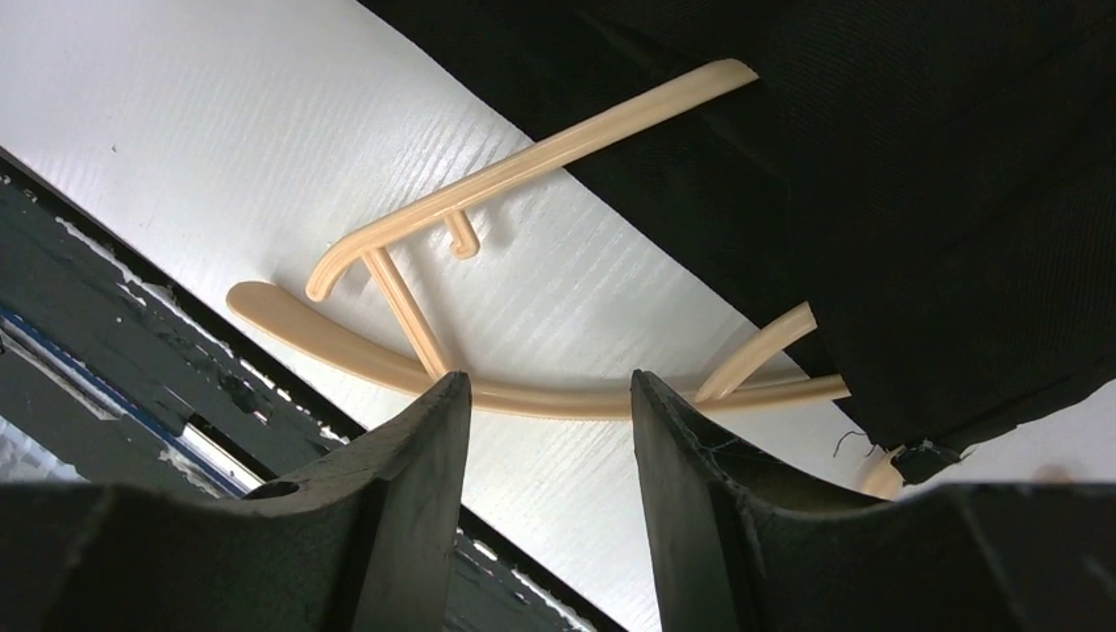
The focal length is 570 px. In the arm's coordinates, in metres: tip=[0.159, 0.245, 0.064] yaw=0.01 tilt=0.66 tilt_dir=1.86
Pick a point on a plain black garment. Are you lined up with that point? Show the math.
Plain black garment: pixel (888, 184)
Where the gripper would land if it went straight down: (584, 325)
Error right in the picture ≈ 0.083 m
Error up in the picture ≈ 0.050 m
Picture right, in the arm's axes = (cos(yaw), sin(yaw)) = (cos(0.01), sin(0.01)) = (1.000, 0.010)
Picture up, in the arm's axes = (-sin(yaw), cos(yaw)) = (-0.010, 1.000)
Move = error right × picture right + error up × picture up = 0.083 × (1.000, 0.010) + 0.050 × (-0.010, 1.000) = (0.083, 0.051) m
Goal = tip + move = (0.159, 0.245) + (0.083, 0.051) = (0.242, 0.296) m
Length of the move = √(0.083² + 0.051²) = 0.097 m
Lined up (within 0.02 m)? 0.097 ≥ 0.02, so no
